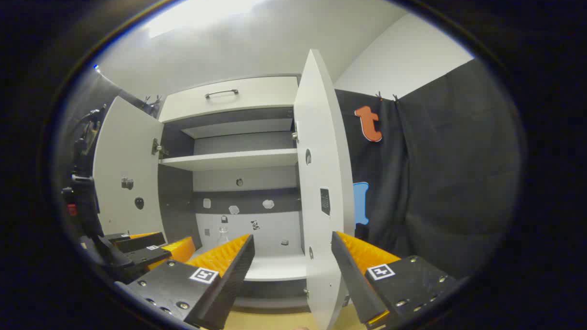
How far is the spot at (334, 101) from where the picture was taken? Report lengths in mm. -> 194 mm
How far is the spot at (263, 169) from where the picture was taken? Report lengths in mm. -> 722 mm
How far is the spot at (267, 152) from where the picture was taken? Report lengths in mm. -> 447 mm
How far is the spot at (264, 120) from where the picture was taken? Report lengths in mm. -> 541 mm
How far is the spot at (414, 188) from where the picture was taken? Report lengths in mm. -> 743 mm
